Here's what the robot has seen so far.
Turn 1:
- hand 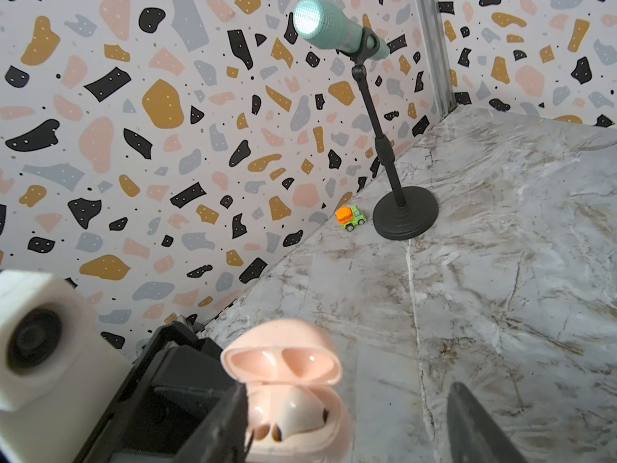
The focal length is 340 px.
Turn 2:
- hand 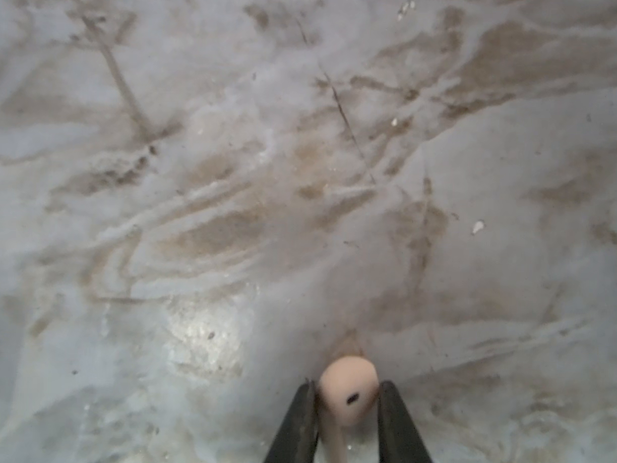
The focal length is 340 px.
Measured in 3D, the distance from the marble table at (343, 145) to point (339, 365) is 0.058 m.
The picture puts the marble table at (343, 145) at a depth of 0.091 m.
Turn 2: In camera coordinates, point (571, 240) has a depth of 0.090 m.
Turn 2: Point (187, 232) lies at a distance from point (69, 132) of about 0.039 m.
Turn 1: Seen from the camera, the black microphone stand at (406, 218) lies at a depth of 0.554 m.
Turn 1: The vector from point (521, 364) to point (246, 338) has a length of 0.348 m.
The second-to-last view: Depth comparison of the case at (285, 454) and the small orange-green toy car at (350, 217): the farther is the small orange-green toy car.
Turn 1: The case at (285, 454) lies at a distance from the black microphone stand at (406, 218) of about 0.479 m.
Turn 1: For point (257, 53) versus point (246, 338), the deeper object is point (257, 53).
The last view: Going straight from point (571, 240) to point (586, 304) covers 0.019 m.
